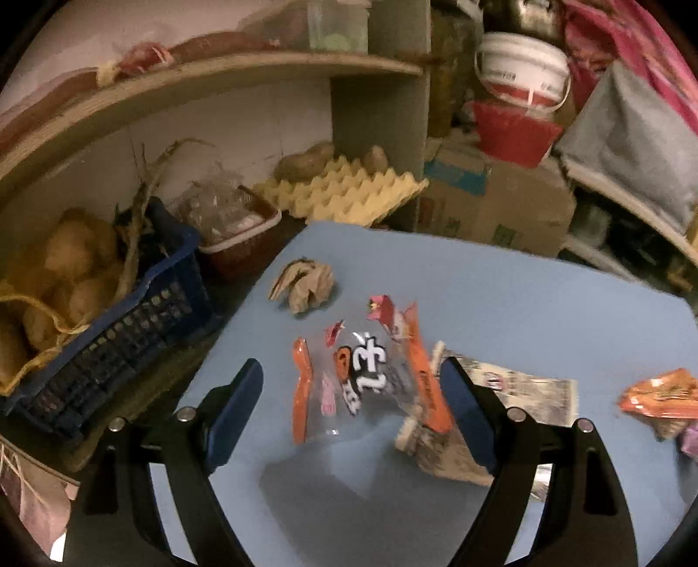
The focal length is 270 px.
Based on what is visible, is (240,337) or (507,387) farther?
(240,337)

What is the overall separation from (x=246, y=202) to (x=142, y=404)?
0.326m

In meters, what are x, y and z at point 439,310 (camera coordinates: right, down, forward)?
(0.077, 0.020, 0.219)

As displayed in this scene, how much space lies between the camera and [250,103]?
42.9 centimetres

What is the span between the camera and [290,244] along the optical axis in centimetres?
30.3

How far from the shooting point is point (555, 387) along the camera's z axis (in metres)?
0.144

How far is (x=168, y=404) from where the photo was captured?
0.855ft

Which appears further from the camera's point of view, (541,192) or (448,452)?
(541,192)

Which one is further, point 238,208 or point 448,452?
point 238,208

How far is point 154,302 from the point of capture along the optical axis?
0.230 meters

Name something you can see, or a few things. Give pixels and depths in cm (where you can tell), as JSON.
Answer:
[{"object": "printed sachet", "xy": [536, 396], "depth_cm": 13.4}, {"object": "crumpled brown paper", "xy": [308, 286], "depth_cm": 20.9}, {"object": "blue tabletop", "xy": [524, 305], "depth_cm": 21.4}, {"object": "clear orange-edged wrapper", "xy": [371, 375]}, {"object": "orange packet", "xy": [659, 397]}]

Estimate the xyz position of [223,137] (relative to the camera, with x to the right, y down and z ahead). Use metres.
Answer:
(-0.247, -0.291, 0.423)

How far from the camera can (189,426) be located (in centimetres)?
6.0

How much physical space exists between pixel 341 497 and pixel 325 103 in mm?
754

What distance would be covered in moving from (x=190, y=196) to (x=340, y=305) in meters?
0.300

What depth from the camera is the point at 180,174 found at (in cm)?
38.8

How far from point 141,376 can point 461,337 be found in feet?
1.168

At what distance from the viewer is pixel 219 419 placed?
6.7 centimetres
